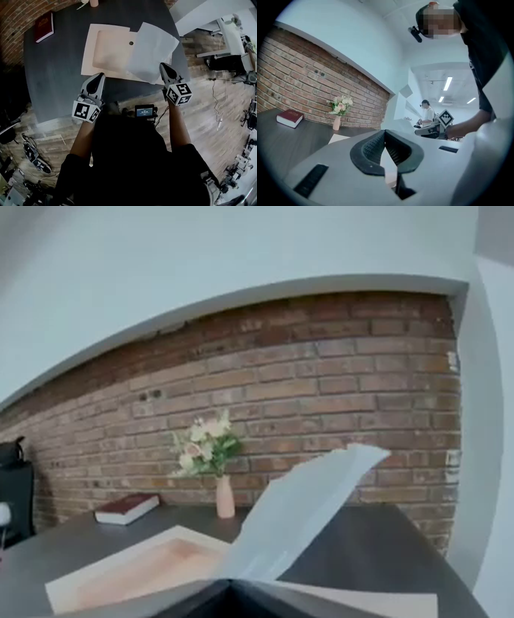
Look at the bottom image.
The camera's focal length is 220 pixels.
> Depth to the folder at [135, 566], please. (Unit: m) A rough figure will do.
0.32 meters
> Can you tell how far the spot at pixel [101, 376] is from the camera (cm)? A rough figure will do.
91 centimeters
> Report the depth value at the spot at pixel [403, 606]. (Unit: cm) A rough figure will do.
20 centimeters
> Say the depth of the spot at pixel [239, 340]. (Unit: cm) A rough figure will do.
78 centimeters
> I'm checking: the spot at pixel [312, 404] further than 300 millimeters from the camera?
Yep
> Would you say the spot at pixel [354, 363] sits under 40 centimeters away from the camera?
Nope
